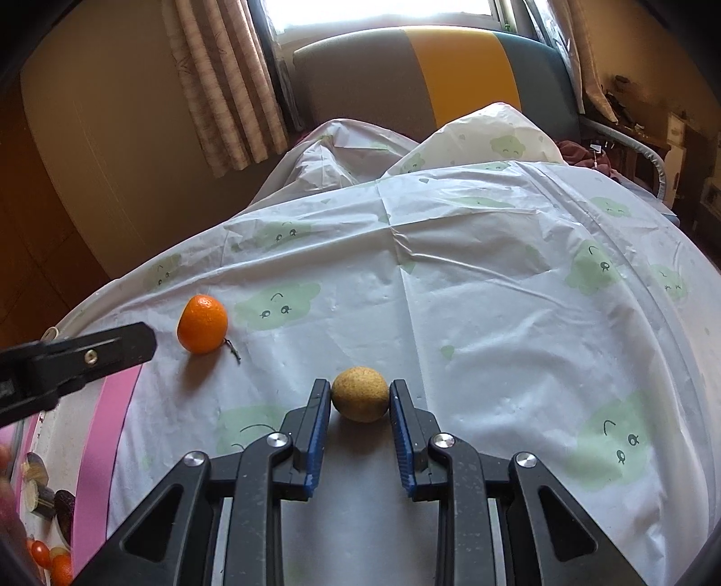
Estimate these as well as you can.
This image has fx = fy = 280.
Between the tablecloth at <496, 316> and the small tan round fruit at <361, 393>, the one lying at greater depth is the tablecloth.
Between the point at <554, 121> and the point at <149, 313>, the greater distance from the camera belongs to the point at <554, 121>.
The Euclidean distance from the small tan round fruit at <361, 393> to the tablecloth at <496, 316> measures 8.9 centimetres.
Depth comparison of the point at <397, 425> and the point at <504, 179>: the farther is the point at <504, 179>.
In this image, the depth of the point at <204, 373> is roughly 16.5 centimetres.
